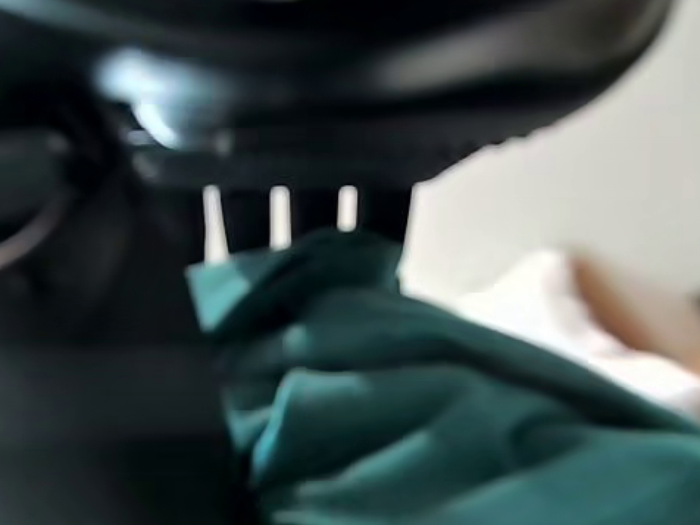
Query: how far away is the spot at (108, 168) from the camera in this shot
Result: 4.8 centimeters
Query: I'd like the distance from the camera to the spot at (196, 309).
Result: 5.9 centimeters
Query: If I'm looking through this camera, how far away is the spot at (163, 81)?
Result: 5.5 centimeters
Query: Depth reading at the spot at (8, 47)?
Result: 4.9 centimeters
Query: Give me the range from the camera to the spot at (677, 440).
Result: 7.2 centimeters
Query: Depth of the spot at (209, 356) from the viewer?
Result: 5.4 centimeters
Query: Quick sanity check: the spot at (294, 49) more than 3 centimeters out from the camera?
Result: yes
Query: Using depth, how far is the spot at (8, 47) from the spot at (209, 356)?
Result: 4.3 centimeters
